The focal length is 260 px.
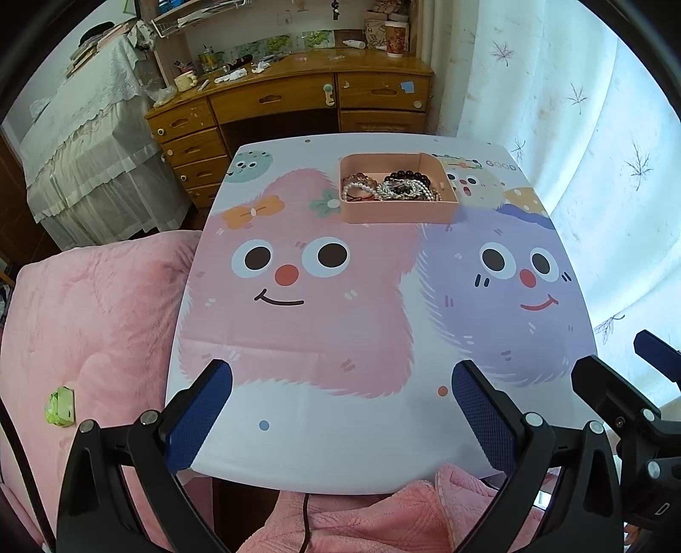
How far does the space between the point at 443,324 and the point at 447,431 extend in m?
0.13

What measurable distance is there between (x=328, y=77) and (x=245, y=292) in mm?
818

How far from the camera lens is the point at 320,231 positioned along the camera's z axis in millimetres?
393

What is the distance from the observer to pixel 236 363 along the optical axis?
308 millimetres

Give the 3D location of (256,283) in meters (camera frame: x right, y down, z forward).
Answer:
(-0.117, -0.007, 0.358)

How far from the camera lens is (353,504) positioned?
0.722 ft

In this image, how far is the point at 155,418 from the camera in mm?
63

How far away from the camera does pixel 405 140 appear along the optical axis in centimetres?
50.4

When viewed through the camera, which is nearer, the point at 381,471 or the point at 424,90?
the point at 381,471

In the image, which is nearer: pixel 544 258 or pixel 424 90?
pixel 544 258

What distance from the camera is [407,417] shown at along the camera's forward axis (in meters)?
0.27

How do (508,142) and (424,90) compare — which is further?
(424,90)

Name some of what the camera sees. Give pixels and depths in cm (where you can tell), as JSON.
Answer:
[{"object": "wooden desk", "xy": [297, 98], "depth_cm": 76.7}, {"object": "pink open box", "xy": [398, 212], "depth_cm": 37.0}, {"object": "white curtain", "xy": [596, 149]}, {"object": "pink quilt", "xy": [85, 323]}, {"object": "cartoon-print table", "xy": [340, 433], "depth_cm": 26.3}, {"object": "green packet", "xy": [60, 406]}]

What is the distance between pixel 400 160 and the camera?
41.9 cm

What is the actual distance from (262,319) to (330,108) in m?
0.88

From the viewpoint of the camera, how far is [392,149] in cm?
48.7

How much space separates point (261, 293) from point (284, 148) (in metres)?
0.36

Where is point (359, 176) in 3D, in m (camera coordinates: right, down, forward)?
(0.036, -0.194, 0.423)
